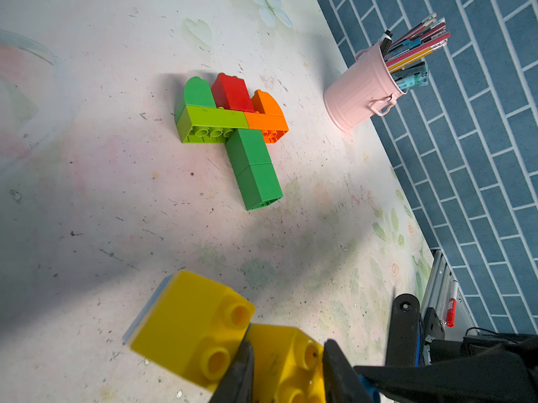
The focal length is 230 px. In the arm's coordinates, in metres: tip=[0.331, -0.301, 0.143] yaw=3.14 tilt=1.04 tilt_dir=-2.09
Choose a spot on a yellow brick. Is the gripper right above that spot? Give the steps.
Yellow brick: at (189, 332)
Spot straight below the gripper: (288, 344)
Error right in the picture ≈ -0.040 m
Error up in the picture ≈ 0.006 m
Picture right, in the arm's axes = (cos(yaw), sin(yaw)) = (cos(3.14), sin(3.14)) = (-1.000, 0.002)
Picture up, in the arm's axes = (-sin(yaw), cos(yaw)) = (-0.002, -1.000)
Move = error right × picture right + error up × picture up = -0.040 × (-1.000, 0.002) + 0.006 × (-0.002, -1.000) = (0.040, -0.006) m
New position = tip + move = (0.331, -0.301) + (0.040, -0.006) = (0.371, -0.307) m
Distance to move = √(0.040² + (-0.006)²) = 0.040 m
Lined up (within 0.02 m)? 0.040 ≥ 0.02, so no
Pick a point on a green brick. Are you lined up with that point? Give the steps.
Green brick: at (259, 183)
Spot straight below the gripper: (288, 344)
Error right in the picture ≈ 0.043 m (as if seen from straight overhead; perspective puts the point's pixel left of the landing spot)
Error up in the picture ≈ 0.130 m
Picture right, in the arm's axes = (cos(yaw), sin(yaw)) = (cos(3.14), sin(3.14)) = (-1.000, 0.002)
Picture up, in the arm's axes = (-sin(yaw), cos(yaw)) = (-0.002, -1.000)
Move = error right × picture right + error up × picture up = 0.043 × (-1.000, 0.002) + 0.130 × (-0.002, -1.000) = (-0.043, -0.130) m
New position = tip + move = (0.331, -0.301) + (-0.043, -0.130) = (0.288, -0.431) m
Distance to move = √((-0.043)² + (-0.130)²) = 0.137 m
Lined up (within 0.02 m)? 0.137 ≥ 0.02, so no
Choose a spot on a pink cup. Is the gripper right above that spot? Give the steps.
Pink cup: at (364, 90)
Spot straight below the gripper: (288, 344)
Error right in the picture ≈ 0.212 m
Error up in the picture ≈ 0.340 m
Picture right, in the arm's axes = (cos(yaw), sin(yaw)) = (cos(3.14), sin(3.14)) = (-1.000, 0.002)
Picture up, in the arm's axes = (-sin(yaw), cos(yaw)) = (-0.002, -1.000)
Move = error right × picture right + error up × picture up = 0.212 × (-1.000, 0.002) + 0.340 × (-0.002, -1.000) = (-0.213, -0.340) m
New position = tip + move = (0.331, -0.301) + (-0.213, -0.340) = (0.118, -0.641) m
Distance to move = √((-0.213)² + (-0.340)²) = 0.401 m
Lined up (within 0.02 m)? 0.401 ≥ 0.02, so no
